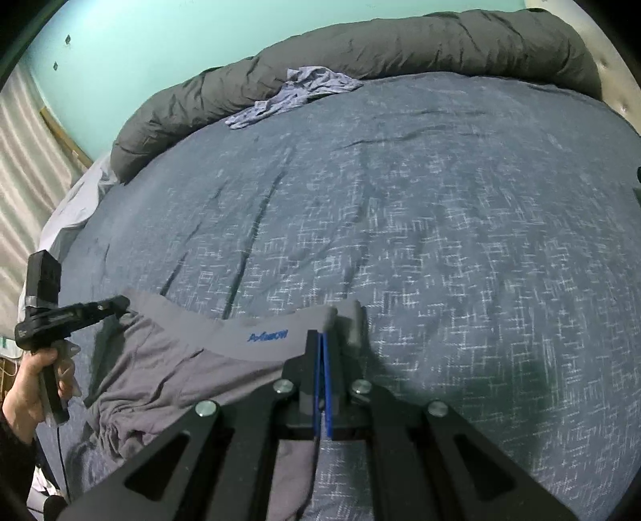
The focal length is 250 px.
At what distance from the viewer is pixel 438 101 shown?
318 mm

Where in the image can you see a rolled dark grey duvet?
(361, 52)

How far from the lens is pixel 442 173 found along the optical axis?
0.717 ft

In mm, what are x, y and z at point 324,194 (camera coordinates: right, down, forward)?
(4, -86, 252)

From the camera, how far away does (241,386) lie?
15.9cm

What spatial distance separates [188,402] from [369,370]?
14.7 centimetres

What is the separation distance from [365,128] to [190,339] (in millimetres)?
354

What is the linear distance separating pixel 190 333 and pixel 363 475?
0.184 meters

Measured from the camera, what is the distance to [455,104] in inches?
11.77

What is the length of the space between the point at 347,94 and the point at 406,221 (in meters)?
0.437

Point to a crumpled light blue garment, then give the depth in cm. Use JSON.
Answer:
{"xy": [297, 92], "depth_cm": 49.4}

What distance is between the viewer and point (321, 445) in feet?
0.415

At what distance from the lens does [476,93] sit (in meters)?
0.309

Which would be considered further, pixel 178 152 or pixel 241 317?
pixel 178 152

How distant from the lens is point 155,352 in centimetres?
20.0

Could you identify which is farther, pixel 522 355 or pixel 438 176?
pixel 438 176

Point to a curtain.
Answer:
(24, 160)

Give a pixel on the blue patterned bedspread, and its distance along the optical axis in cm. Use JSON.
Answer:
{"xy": [401, 221], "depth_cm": 20.0}

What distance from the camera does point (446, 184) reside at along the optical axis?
0.680 ft

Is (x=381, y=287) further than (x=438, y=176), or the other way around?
(x=438, y=176)

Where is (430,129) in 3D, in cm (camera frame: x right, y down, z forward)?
(15.1, -20.1, 27.1)
